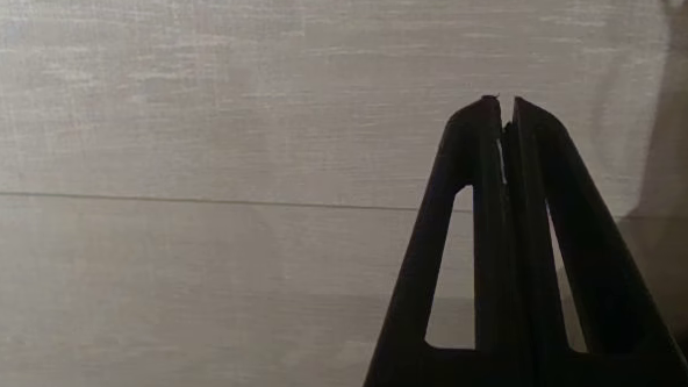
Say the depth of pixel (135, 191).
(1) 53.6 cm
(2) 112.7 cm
(1)
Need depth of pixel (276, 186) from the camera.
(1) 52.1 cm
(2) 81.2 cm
(1)
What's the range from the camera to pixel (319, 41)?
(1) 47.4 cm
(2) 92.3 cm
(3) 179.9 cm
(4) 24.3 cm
(1)
